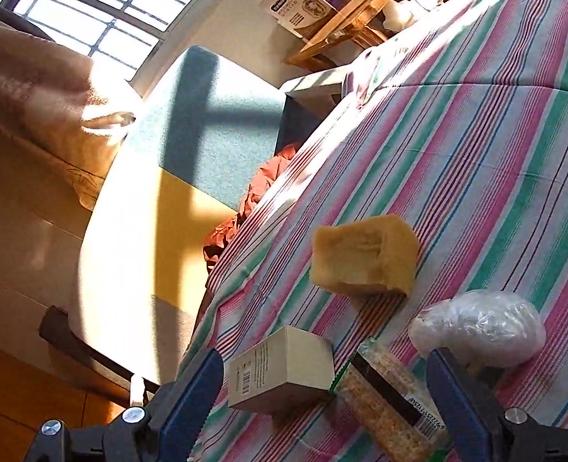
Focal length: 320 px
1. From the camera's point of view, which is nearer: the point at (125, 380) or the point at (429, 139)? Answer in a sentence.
From the camera's viewpoint, the closer of the point at (125, 380) and the point at (429, 139) is the point at (429, 139).
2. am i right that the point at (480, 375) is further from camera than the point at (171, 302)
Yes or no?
no
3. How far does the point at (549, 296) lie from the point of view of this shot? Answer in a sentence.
Measured from the camera, the point at (549, 296) is 12.9 centimeters away.
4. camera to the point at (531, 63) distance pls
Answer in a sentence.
The point at (531, 63) lies at roughly 20.1 centimeters from the camera.
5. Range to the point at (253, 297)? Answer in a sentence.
The photo places the point at (253, 297) at a depth of 42.7 centimeters.
